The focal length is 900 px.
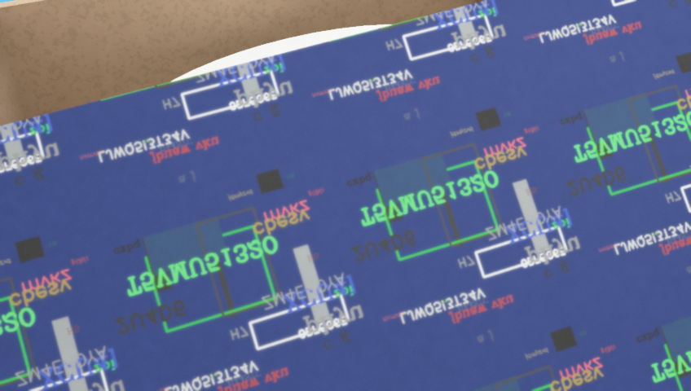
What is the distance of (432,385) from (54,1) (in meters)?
0.504

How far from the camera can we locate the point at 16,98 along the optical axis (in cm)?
67.7

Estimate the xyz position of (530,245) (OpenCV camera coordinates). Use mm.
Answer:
(56, 15, 272)

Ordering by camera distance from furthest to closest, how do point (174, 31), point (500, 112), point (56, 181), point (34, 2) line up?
point (174, 31) > point (34, 2) > point (500, 112) > point (56, 181)

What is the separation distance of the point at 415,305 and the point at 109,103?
10.7 cm

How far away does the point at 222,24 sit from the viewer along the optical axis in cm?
71.1

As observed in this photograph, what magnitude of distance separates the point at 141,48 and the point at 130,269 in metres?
0.476

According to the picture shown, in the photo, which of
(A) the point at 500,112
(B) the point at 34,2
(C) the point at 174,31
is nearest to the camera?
(A) the point at 500,112

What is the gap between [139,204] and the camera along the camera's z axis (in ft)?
0.848

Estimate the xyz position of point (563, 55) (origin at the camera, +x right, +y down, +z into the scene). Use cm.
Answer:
(6.9, -4.4, 28.4)

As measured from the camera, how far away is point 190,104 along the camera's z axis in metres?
0.266

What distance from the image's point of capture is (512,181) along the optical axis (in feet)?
0.901

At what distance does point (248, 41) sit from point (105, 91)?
0.120 m

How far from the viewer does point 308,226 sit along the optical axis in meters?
0.264

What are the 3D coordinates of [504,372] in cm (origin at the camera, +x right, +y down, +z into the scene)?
(4.7, 5.2, 26.4)

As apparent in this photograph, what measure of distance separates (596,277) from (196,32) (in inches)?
19.67

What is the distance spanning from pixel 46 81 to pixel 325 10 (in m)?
0.226

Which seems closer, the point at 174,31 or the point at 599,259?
the point at 599,259

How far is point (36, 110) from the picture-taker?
0.703m

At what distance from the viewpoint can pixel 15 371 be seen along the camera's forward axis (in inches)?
9.69

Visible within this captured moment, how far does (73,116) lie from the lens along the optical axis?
0.854ft

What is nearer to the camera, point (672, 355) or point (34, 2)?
point (672, 355)
